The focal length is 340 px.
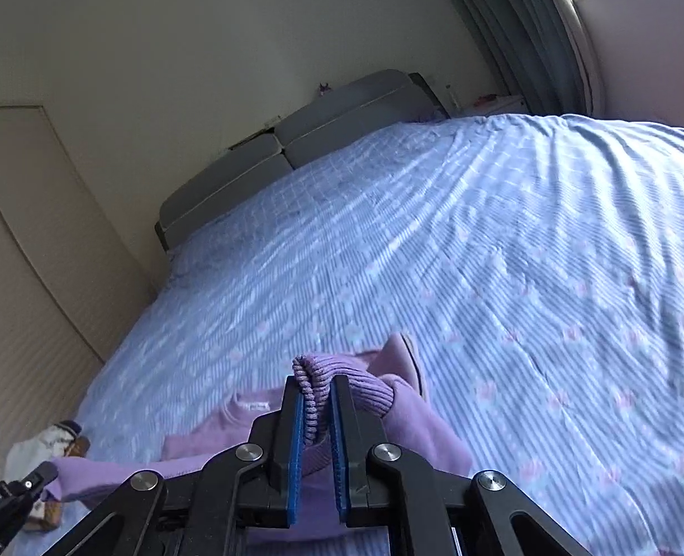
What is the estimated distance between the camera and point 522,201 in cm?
50.0

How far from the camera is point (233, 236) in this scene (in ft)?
4.78

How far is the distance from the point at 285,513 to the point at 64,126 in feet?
9.70

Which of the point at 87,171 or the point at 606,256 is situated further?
the point at 87,171

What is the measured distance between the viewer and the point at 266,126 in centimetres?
203.8

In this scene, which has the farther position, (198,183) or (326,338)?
(198,183)

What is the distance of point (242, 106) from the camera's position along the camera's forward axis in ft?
6.52

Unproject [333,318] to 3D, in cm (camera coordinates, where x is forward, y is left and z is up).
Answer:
(48.8, 1.1, -5.7)

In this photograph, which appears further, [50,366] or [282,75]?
[282,75]

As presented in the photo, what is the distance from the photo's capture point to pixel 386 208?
779 millimetres

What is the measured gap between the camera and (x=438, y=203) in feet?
2.16

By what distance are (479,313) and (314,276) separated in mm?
334

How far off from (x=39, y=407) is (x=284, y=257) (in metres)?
1.34

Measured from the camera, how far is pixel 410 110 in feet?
5.78

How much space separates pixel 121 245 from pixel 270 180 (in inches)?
51.53

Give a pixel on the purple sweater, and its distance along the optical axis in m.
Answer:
(211, 439), 0.356 m

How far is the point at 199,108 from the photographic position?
6.390ft

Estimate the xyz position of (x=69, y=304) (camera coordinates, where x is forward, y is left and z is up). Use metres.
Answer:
(1.452, 1.498, -0.133)
